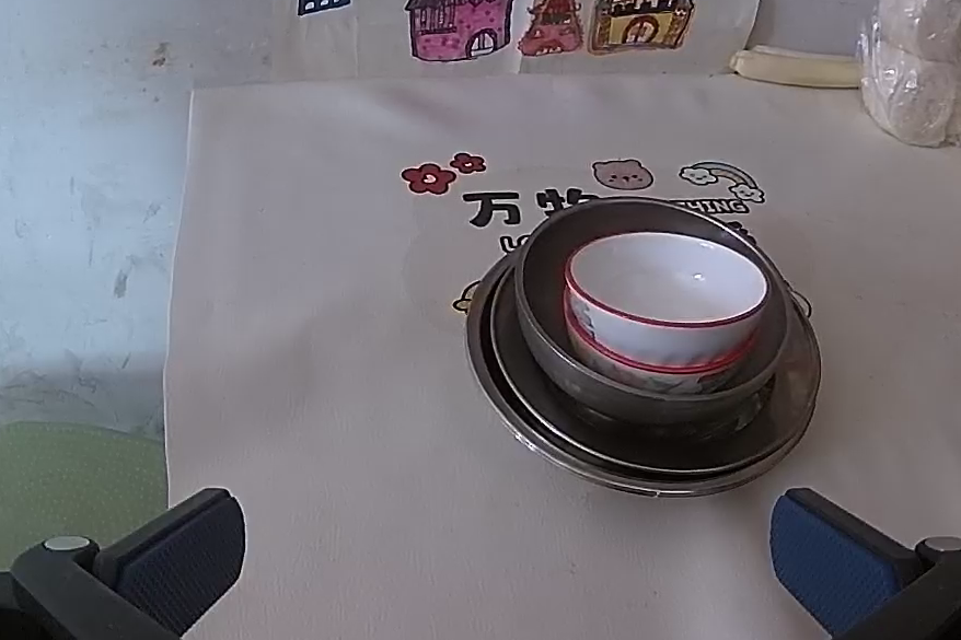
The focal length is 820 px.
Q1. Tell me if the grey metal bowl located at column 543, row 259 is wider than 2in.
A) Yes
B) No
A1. A) Yes

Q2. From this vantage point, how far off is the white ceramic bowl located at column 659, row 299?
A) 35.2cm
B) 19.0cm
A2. A) 35.2cm

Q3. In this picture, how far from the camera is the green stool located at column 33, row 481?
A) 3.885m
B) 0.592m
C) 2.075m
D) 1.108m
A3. B) 0.592m

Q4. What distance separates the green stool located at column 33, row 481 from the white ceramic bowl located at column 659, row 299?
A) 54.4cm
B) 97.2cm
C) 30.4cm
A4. A) 54.4cm

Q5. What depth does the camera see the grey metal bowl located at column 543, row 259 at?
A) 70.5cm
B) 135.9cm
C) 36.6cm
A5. C) 36.6cm

